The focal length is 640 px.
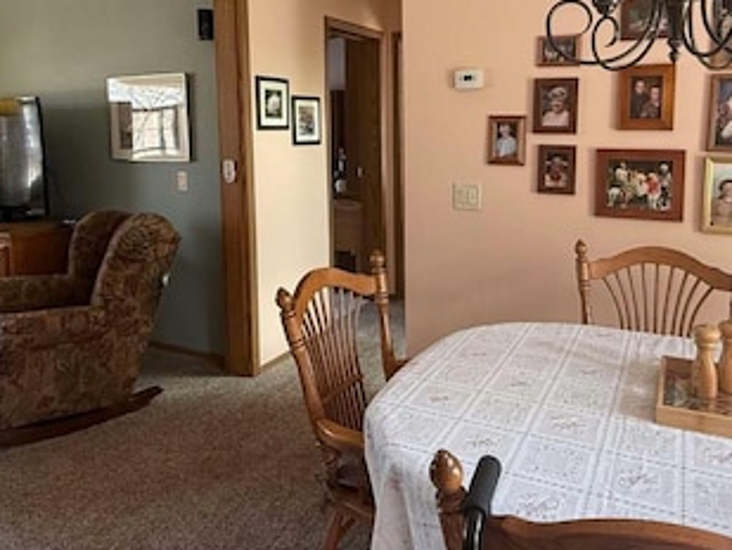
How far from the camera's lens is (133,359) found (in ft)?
10.4

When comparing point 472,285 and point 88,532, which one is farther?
point 472,285

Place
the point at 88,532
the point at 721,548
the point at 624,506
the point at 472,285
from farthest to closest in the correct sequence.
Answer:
the point at 472,285 → the point at 88,532 → the point at 624,506 → the point at 721,548

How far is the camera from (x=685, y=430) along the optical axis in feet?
4.55

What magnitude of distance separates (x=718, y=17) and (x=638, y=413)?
883 mm

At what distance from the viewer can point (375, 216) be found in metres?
4.91

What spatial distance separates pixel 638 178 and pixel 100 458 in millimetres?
2532

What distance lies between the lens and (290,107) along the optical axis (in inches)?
142

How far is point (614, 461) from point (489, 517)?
0.56 meters

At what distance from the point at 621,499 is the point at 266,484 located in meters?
1.72

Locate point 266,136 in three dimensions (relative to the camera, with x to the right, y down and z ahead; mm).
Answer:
(-533, -774, 3435)

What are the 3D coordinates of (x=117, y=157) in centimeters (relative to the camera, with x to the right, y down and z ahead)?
(-153, -76, 398)

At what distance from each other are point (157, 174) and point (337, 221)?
177 cm

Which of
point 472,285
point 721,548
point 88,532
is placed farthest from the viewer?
point 472,285

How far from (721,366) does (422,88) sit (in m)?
1.79

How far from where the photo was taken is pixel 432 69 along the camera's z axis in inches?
110

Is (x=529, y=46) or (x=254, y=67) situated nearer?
(x=529, y=46)

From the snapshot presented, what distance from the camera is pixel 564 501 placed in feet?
3.82

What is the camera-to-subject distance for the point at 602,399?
60.6 inches

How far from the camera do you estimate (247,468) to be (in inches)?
108

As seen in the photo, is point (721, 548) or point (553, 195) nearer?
point (721, 548)

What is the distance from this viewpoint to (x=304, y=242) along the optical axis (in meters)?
3.96

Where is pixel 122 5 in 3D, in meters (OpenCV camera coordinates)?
(-1.45, -1.63, 3.71)
